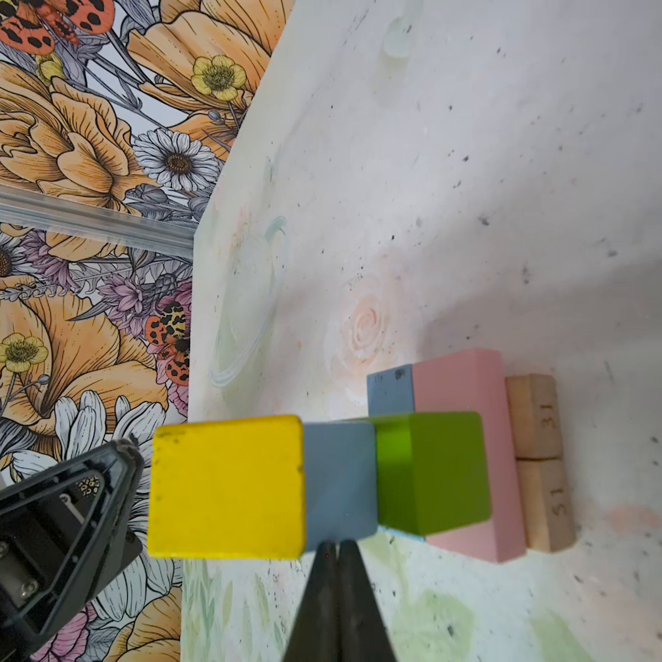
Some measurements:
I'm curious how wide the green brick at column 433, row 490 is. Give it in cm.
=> about 3.3 centimeters
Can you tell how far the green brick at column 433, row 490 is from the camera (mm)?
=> about 98 millimeters
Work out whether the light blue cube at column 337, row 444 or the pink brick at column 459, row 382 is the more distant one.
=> the pink brick
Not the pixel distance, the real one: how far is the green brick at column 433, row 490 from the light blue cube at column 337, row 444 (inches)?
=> about 1.1 inches
